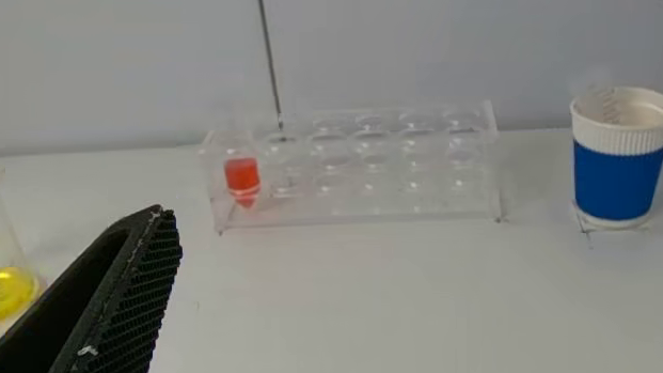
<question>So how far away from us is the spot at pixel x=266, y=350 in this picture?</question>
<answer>roughly 17.8 inches</answer>
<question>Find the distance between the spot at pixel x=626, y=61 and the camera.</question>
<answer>roughly 26.7 inches</answer>
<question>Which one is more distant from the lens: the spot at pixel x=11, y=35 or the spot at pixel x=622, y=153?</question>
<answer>the spot at pixel x=11, y=35</answer>
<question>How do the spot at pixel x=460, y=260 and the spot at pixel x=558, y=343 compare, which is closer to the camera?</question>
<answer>the spot at pixel x=558, y=343</answer>
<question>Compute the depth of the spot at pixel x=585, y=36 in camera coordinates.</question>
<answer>roughly 26.4 inches</answer>
